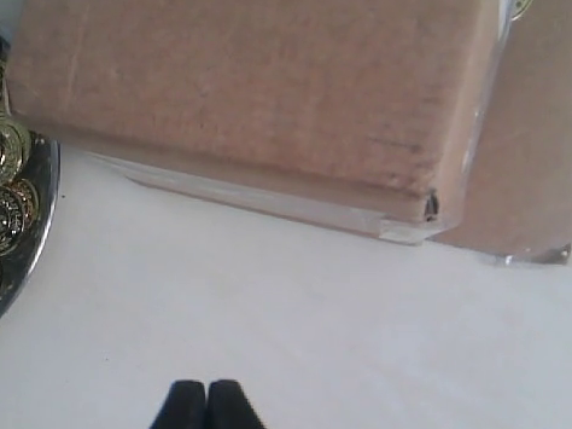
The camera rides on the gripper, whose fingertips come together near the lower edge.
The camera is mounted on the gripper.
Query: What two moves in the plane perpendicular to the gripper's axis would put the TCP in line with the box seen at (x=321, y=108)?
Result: 31 millimeters right, then 55 millimeters up
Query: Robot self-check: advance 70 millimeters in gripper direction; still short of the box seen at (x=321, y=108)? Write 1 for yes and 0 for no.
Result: 0
